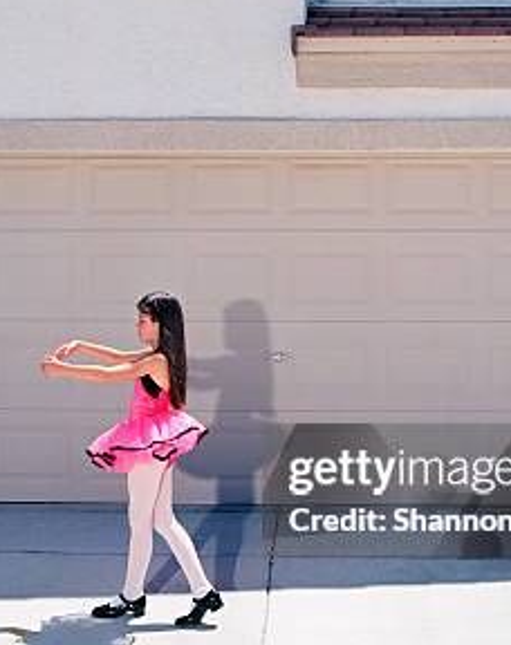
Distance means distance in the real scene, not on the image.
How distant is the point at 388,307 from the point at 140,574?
11.0 ft

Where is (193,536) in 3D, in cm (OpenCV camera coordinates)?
(-40, 140, 759)

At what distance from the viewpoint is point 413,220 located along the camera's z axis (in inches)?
329

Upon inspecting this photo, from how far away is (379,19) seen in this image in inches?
323

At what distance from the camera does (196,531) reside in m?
7.68

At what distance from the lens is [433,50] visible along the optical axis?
7937mm

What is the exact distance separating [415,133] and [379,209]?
627mm

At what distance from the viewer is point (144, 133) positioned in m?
8.12

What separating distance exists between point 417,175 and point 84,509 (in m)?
3.43

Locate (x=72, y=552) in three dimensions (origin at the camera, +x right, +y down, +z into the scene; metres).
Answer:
(-1.11, 1.40, 7.11)

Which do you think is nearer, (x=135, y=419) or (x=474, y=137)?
(x=135, y=419)

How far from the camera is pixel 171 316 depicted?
18.1 feet

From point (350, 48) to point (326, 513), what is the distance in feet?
10.7

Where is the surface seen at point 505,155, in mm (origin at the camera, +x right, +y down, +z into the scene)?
(1828, -1220, 8281)

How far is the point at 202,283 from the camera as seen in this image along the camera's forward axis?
841 centimetres

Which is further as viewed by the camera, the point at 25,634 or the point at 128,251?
the point at 128,251

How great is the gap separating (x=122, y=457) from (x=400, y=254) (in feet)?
11.6

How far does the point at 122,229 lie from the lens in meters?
8.48

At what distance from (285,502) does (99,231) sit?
94.9 inches

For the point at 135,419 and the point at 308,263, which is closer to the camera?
the point at 135,419

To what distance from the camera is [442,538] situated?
24.3 feet
